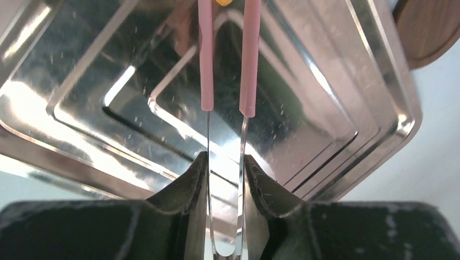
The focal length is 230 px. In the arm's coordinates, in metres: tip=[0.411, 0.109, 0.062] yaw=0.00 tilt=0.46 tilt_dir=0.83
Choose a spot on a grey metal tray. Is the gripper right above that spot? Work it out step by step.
Grey metal tray: pixel (336, 103)
Going straight down, the gripper lands at: (208, 120)
Gap right in the picture ≈ 0.127 m
Gap up in the picture ≈ -0.002 m
Picture right, in the arm's axes = (cos(yaw), sin(yaw)) = (cos(0.00), sin(0.00)) = (1.000, 0.000)
Picture up, in the arm's axes = (-sin(yaw), cos(yaw)) = (0.000, 1.000)
Move = gap right × picture right + gap up × picture up = 0.127 × (1.000, 0.000) + (-0.002) × (0.000, 1.000) = (0.127, -0.002) m
Target = tip + move = (0.411, 0.109) + (0.127, -0.002) = (0.538, 0.107) m
Length of the move = √(0.127² + (-0.002)²) = 0.127 m
Lined up (within 0.02 m)? 0.127 ≥ 0.02, so no
